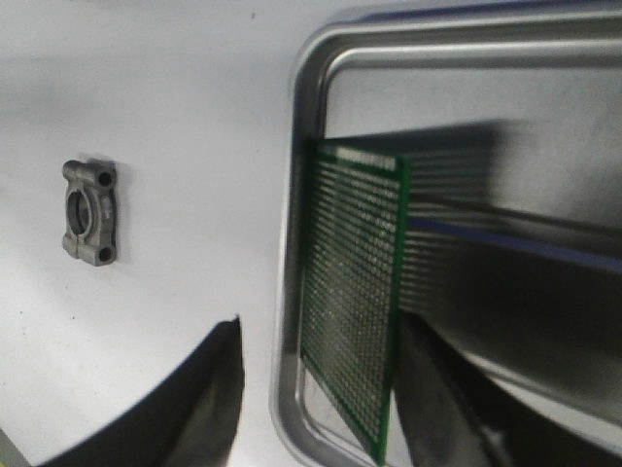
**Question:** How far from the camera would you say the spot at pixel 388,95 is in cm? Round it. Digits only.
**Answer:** 14

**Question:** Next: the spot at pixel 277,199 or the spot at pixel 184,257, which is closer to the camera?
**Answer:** spot at pixel 277,199

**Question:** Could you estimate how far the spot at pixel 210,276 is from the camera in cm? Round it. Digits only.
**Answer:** 21

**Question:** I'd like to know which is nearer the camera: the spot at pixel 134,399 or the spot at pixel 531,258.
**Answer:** spot at pixel 531,258

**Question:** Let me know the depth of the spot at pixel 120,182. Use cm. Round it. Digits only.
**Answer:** 25

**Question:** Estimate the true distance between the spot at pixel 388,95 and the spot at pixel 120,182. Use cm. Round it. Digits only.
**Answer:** 16

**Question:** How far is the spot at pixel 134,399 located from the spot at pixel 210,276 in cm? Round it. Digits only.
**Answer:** 11

